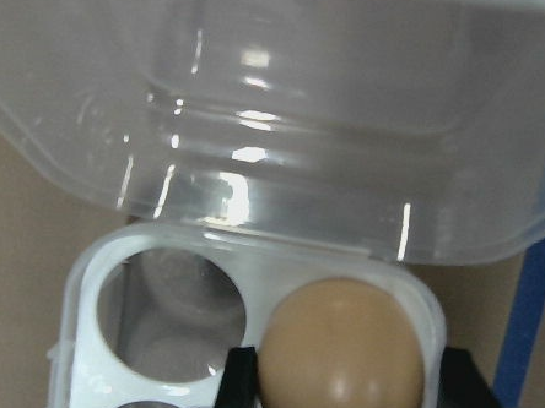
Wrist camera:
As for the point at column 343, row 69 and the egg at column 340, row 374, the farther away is the point at column 343, row 69.
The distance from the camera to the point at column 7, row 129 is 18.1 cm.
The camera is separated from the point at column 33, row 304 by 19.4 cm.
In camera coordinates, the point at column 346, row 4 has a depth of 16.3 cm.
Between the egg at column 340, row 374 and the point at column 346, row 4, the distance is 10.3 cm.
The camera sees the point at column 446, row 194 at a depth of 17.5 cm.
